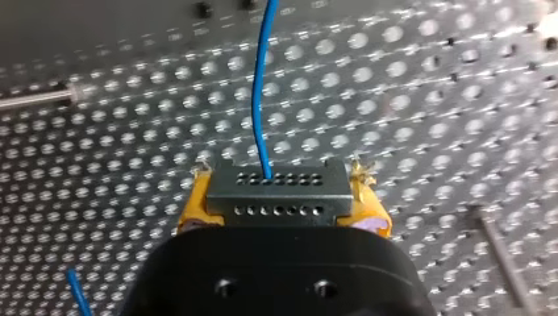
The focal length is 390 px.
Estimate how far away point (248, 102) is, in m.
0.269
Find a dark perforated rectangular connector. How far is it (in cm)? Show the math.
Location: (304, 198)
Opposite edges: (207, 194), (350, 192)
Size in pixels = √((350 - 207)² + (194 - 192)²) = 143 px
Real size ≈ 4.2 cm
Distance from the camera = focal length · real size / size in pixels = 390 · 4.2 / 143 = 11.5 cm
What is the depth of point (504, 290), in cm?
26.0
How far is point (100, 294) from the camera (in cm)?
36.1
